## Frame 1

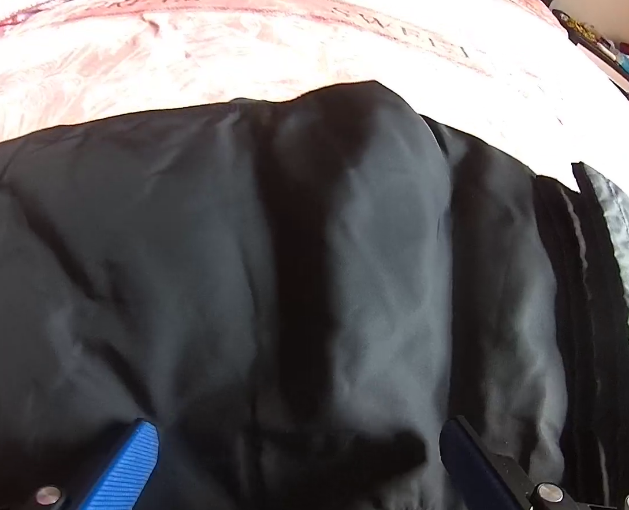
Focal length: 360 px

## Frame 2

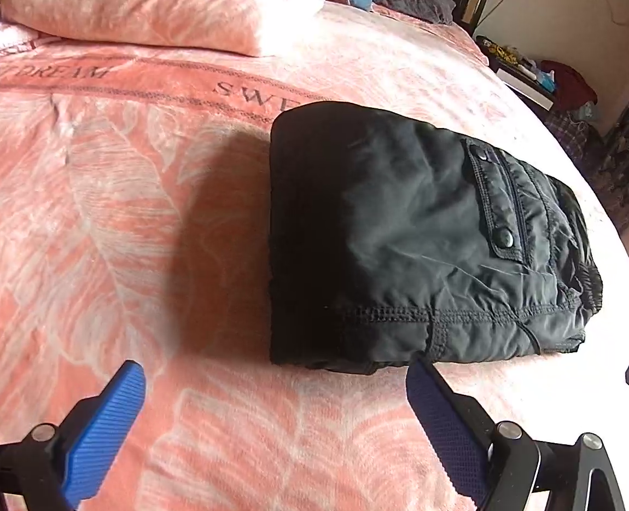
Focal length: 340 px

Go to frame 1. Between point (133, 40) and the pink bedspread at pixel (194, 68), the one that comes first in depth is the pink bedspread at pixel (194, 68).
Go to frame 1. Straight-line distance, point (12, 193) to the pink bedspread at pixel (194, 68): 188 mm.
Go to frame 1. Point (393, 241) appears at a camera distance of 138 mm.
